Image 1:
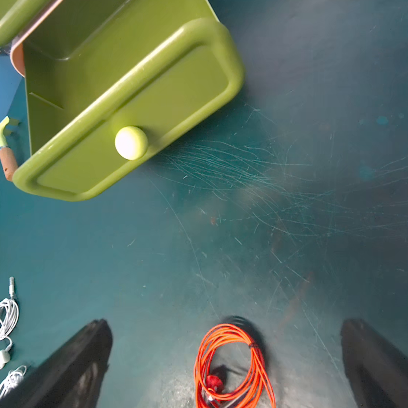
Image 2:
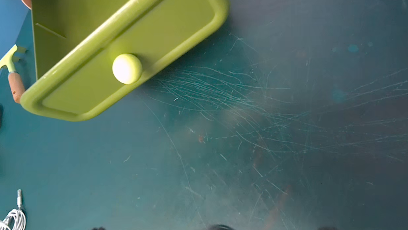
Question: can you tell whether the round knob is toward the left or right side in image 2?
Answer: left

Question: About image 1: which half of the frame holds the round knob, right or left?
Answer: left

